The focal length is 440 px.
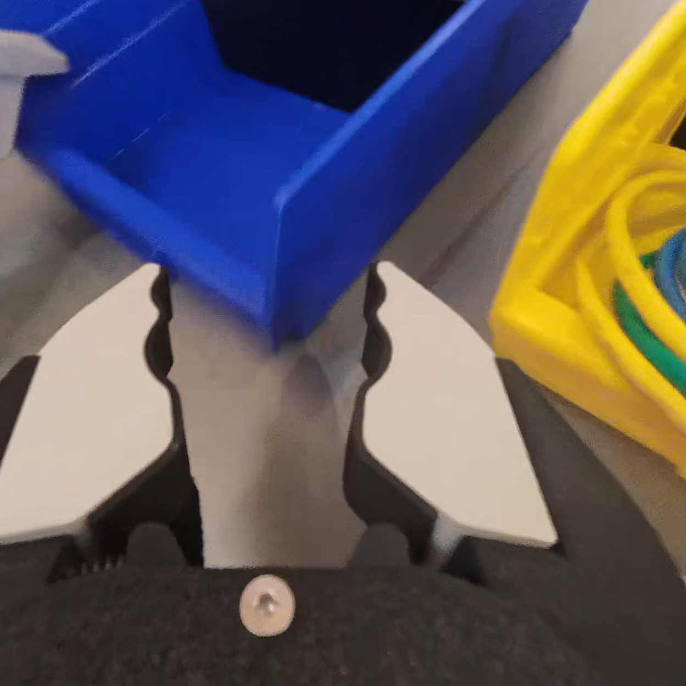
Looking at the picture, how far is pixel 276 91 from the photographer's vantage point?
0.274 m

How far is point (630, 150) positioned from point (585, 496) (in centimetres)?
13.2

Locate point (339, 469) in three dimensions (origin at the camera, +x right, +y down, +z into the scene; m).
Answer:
(-0.003, 0.047, 0.179)

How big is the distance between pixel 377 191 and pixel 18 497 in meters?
0.145

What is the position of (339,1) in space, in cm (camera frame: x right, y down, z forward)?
(-0.2, -16.8, 20.2)

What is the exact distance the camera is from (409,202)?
0.209 m

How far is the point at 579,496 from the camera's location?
74mm

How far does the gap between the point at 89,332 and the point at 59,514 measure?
0.140ft

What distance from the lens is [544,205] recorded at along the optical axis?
116 millimetres

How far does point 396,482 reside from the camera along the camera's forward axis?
0.071m

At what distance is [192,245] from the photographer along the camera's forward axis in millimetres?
156

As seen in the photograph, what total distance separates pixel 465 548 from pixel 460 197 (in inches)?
7.83

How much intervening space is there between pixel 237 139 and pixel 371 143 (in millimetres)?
157

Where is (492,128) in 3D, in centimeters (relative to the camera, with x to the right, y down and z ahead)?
(8.1, -12.1, 25.0)

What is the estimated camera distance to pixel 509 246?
0.217m

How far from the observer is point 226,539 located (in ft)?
0.555

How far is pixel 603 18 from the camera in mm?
283
